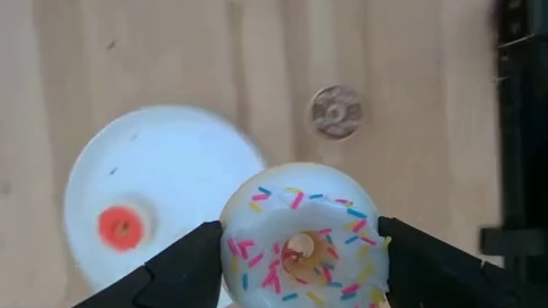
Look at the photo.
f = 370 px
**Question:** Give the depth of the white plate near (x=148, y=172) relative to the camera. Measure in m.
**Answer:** 0.340 m, roughly.

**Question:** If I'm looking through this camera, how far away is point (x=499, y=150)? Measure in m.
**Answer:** Approximately 0.336 m.

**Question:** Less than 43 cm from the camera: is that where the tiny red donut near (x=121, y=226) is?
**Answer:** yes

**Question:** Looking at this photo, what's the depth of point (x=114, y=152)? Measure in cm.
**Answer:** Looks like 33.8 cm.

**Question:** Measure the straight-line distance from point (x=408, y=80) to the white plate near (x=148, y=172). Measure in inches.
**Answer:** roughly 9.9 in

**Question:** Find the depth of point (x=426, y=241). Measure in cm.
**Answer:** 8.6 cm.

